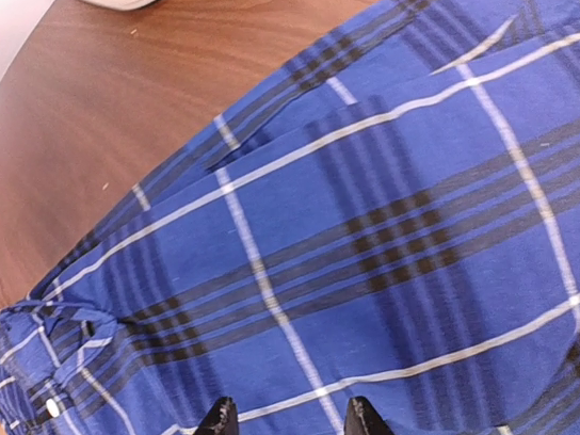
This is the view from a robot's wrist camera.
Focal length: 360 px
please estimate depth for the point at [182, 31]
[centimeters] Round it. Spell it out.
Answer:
Twenty-six centimetres.
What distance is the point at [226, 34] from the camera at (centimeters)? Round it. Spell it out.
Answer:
Twenty-four centimetres.
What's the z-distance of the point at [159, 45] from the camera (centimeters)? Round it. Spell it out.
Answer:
Twenty-six centimetres.
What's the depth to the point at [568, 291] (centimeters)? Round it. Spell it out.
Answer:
Eleven centimetres.
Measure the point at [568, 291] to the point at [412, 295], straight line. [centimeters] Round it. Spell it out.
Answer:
Seven centimetres.
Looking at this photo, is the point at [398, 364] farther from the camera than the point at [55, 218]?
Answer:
No.
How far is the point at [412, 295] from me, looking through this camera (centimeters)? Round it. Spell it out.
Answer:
Fourteen centimetres.
